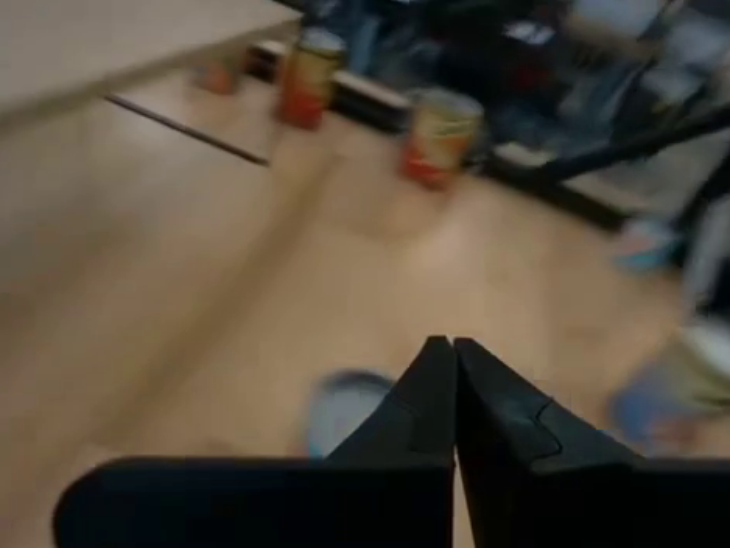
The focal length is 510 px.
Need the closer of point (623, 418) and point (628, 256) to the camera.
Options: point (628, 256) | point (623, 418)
point (623, 418)
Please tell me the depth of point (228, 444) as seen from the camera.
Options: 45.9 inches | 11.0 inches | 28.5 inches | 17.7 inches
11.0 inches
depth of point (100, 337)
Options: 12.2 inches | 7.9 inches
12.2 inches
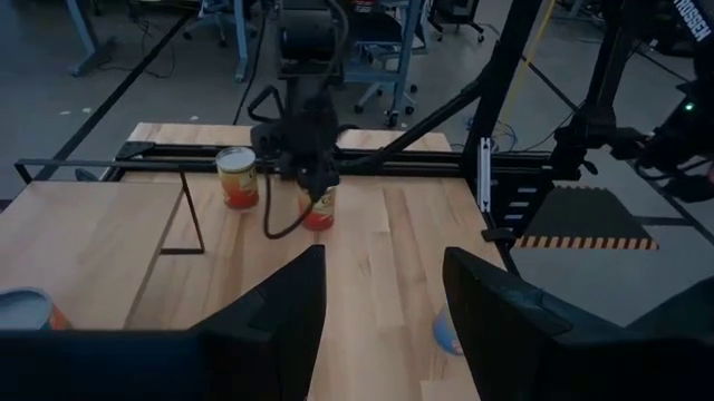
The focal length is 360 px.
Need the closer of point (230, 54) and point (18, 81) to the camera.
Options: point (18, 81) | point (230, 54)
point (18, 81)
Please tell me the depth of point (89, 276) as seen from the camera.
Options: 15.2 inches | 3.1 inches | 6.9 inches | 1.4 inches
15.2 inches
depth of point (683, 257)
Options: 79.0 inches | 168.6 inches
79.0 inches
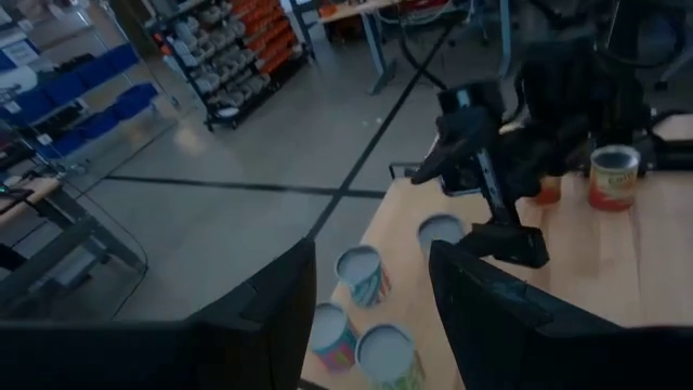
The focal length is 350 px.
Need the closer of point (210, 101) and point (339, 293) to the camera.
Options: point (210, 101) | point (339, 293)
point (339, 293)
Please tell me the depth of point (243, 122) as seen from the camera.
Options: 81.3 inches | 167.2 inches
167.2 inches
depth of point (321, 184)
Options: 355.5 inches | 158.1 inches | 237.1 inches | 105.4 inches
105.4 inches
